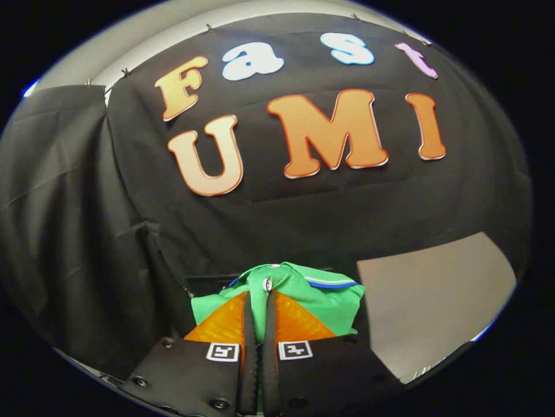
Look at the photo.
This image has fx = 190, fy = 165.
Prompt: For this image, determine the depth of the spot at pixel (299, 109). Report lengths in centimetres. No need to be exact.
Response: about 54 cm

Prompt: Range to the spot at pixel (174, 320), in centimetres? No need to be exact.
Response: about 74 cm

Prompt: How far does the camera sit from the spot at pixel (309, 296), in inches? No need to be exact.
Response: about 6 in

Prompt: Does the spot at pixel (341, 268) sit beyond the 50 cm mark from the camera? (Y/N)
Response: Y

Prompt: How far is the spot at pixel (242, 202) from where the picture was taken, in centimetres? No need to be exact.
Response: about 72 cm

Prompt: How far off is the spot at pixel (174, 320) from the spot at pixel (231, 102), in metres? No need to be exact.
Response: about 1.26 m

